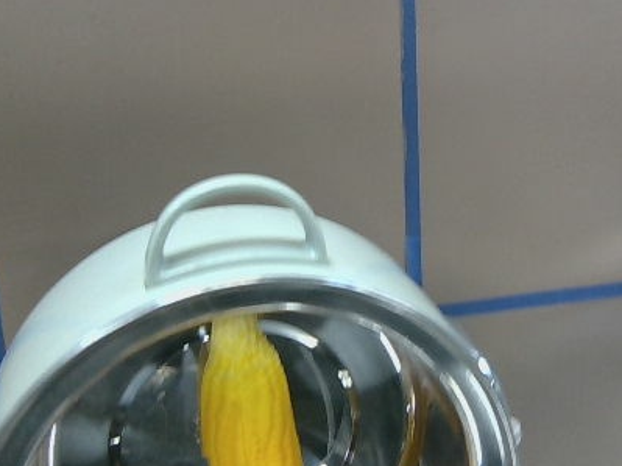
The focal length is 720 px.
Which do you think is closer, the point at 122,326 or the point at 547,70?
the point at 122,326

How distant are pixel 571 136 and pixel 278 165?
7.35 inches

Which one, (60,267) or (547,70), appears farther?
(547,70)

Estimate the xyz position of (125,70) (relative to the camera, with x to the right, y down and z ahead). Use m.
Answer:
(-0.096, -0.084, 0.382)

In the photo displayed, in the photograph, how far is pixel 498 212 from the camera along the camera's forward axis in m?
0.445

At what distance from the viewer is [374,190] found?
1.395 feet

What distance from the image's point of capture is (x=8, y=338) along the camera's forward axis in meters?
0.404

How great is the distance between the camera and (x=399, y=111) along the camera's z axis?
0.416 meters

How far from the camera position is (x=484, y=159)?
43.4 cm

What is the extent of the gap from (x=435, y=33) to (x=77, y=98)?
0.654 feet

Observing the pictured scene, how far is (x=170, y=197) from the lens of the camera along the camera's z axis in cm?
40.3

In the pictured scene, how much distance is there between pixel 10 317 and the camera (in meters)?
0.401

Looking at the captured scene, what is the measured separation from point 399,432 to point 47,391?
0.646 ft

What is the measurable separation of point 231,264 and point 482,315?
23.2 centimetres

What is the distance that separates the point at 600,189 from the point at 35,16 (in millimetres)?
346

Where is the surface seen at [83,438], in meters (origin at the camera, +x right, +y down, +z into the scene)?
(-0.112, 0.102, 0.371)

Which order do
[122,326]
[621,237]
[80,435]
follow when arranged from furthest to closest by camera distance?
[621,237] → [80,435] → [122,326]

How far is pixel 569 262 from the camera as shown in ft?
1.524

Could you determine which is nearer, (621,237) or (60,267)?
(60,267)

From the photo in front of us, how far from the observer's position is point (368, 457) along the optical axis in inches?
16.16

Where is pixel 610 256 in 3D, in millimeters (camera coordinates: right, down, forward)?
(200, 16, 470)

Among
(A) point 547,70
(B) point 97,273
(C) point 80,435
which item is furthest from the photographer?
(A) point 547,70

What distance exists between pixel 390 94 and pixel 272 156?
77 millimetres
